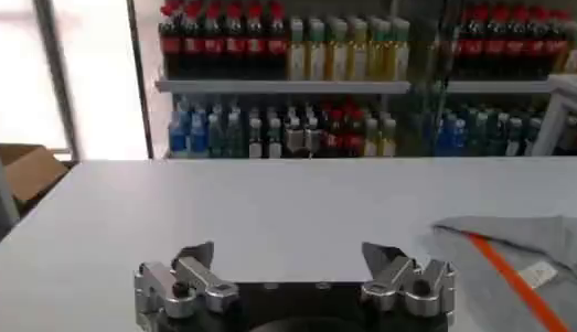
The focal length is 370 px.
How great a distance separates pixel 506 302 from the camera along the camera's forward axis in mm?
329

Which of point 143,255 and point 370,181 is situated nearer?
point 143,255

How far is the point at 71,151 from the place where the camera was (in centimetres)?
195.0

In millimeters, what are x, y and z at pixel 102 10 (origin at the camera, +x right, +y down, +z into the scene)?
(-895, -747, 1678)

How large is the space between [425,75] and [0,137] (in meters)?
2.185

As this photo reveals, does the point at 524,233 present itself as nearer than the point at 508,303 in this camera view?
No

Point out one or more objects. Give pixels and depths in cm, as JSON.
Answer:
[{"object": "T-shirt", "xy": [537, 277], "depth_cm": 34.7}]

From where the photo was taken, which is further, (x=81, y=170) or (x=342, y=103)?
(x=342, y=103)

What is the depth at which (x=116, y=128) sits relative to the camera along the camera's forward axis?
76.42 inches

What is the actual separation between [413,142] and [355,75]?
32.4 centimetres

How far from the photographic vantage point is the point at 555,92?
1192 mm

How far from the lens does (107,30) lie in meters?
1.718

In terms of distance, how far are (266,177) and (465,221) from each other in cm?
25.3

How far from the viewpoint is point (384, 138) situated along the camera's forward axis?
140.0 cm

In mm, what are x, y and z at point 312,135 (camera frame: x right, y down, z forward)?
(88, -114, 1351)

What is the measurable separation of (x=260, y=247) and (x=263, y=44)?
0.969m

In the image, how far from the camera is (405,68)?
129.2 cm

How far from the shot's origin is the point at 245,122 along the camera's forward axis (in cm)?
138.5
